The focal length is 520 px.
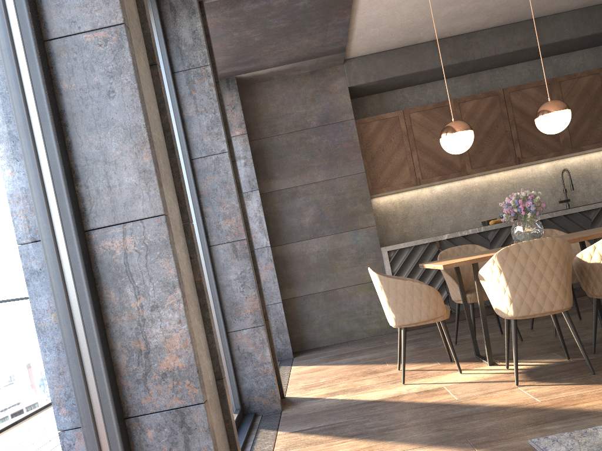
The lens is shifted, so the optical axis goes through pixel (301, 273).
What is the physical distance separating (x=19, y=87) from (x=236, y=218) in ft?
6.82

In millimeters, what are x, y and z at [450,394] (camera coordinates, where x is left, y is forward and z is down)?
(-912, 3166, 740)

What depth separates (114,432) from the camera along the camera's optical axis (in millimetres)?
1572

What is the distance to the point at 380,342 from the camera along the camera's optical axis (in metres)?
5.34

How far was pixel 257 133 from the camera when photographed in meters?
5.74

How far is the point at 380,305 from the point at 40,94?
460 cm

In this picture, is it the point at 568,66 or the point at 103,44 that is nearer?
the point at 103,44

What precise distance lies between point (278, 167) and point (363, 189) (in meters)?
0.97

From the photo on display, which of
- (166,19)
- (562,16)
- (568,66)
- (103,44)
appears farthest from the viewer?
(568,66)

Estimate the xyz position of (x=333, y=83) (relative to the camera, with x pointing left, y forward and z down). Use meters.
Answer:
(-0.35, 5.70, -2.09)

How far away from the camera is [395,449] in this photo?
2.49 meters

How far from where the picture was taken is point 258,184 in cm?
575

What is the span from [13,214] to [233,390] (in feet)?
7.81

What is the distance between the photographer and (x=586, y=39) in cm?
573

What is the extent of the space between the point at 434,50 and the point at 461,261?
3.31 metres

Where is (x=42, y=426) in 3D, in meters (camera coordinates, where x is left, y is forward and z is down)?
(0.63, 1.25, 0.37)

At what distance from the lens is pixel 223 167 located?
3.51 m

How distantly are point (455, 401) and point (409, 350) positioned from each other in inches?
64.9

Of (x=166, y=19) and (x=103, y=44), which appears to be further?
(x=166, y=19)

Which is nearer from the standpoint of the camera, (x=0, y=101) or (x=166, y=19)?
(x=0, y=101)

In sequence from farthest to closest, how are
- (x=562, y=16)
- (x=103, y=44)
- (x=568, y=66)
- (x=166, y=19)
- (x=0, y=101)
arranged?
(x=568, y=66) > (x=562, y=16) > (x=166, y=19) > (x=103, y=44) > (x=0, y=101)

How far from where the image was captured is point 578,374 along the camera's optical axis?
3.04 m

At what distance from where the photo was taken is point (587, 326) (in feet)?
13.8
